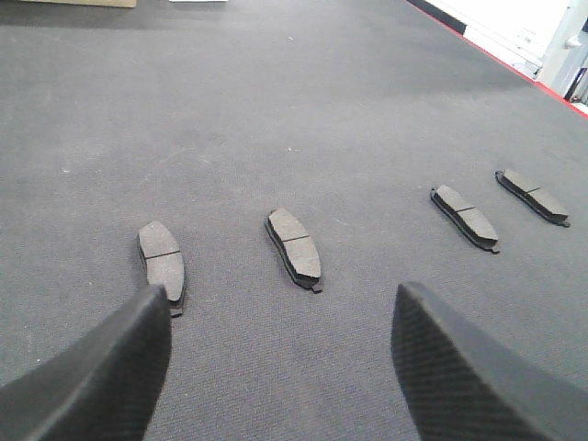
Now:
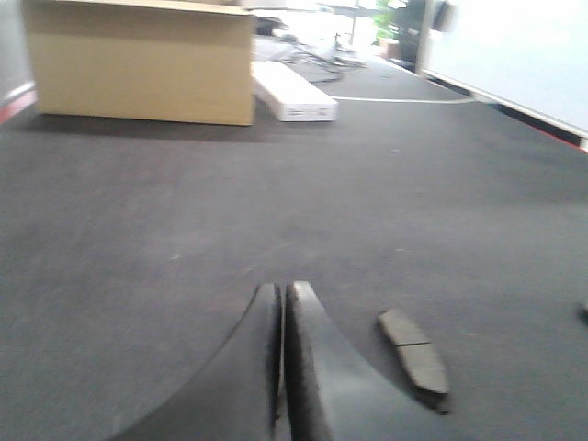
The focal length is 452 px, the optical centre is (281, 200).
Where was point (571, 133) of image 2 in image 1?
[455, 19]
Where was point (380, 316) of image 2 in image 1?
[269, 215]
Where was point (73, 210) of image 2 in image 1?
out of view
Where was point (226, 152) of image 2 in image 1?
[109, 43]
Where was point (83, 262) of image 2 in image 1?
out of view
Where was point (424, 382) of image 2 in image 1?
[301, 270]
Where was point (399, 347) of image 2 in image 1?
[283, 242]
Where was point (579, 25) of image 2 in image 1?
out of view
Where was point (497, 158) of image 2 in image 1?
[385, 45]
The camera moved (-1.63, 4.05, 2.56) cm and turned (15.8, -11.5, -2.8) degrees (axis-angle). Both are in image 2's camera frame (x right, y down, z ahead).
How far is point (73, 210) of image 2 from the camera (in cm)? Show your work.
In image 1: out of view, so can't triangulate
Depth by eye ≈ 61.2 cm
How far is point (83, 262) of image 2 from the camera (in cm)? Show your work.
In image 1: out of view, so can't triangulate
Depth by eye ≈ 50.5 cm
